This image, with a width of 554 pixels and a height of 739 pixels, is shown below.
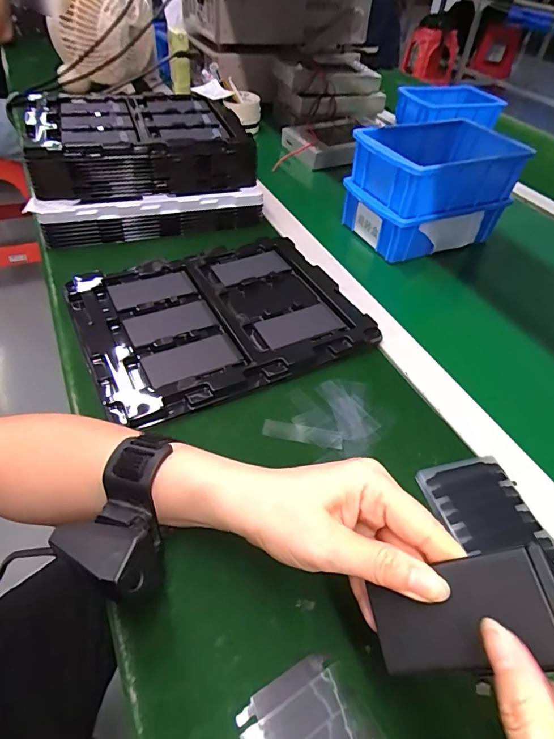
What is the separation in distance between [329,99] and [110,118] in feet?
1.516

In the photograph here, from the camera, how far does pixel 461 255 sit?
2.051 ft

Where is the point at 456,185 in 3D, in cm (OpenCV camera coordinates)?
(22.1, -22.7, 53.5)

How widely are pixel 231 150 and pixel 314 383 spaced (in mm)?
338

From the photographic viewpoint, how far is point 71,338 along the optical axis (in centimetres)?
42.5

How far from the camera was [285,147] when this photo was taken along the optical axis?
809 mm

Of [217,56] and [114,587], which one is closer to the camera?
[114,587]

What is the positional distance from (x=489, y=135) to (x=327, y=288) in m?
0.334

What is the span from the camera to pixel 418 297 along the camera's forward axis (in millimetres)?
601

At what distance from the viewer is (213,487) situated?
0.246 m

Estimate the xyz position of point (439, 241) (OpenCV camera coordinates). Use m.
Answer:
(0.218, -0.172, 0.583)

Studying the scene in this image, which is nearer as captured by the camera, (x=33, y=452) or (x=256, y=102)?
(x=33, y=452)

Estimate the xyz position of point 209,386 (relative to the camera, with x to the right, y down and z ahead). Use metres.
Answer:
(-0.060, 0.015, 0.387)

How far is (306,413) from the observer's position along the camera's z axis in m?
0.390

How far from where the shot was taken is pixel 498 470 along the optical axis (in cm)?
35.0

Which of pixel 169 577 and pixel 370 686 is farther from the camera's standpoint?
pixel 169 577

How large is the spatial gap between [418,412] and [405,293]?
10.17 inches

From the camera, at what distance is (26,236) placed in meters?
1.703

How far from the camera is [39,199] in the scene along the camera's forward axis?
1.713 feet

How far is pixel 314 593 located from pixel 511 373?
0.411 metres

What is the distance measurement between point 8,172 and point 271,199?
1189mm

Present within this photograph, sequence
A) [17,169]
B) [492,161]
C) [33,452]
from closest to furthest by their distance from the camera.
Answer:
1. [33,452]
2. [492,161]
3. [17,169]

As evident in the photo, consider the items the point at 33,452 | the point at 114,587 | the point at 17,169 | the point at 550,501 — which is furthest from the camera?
the point at 17,169
